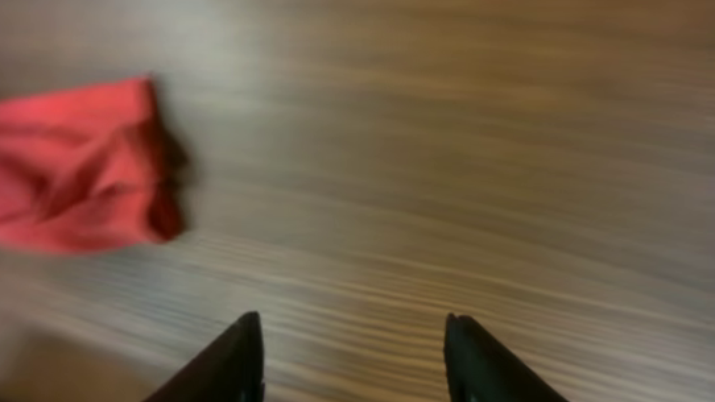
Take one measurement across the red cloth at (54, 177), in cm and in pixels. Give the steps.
Physical span ≈ 13.5 cm
Opposite edges: (41, 95), (67, 251)
Apparent span = √((67 − 41)² + (251 − 95)²) = 158 px
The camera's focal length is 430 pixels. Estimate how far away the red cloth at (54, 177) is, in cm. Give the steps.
Distance from the camera = focal length × physical span / apparent span = 430 × 13.5 / 158 = 36.7 cm
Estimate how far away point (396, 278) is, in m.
0.322
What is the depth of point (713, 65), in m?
0.263
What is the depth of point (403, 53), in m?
0.300
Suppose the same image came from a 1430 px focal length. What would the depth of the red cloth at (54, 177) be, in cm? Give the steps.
Distance from the camera = focal length × physical span / apparent span = 1430 × 13.5 / 158 = 122.2 cm
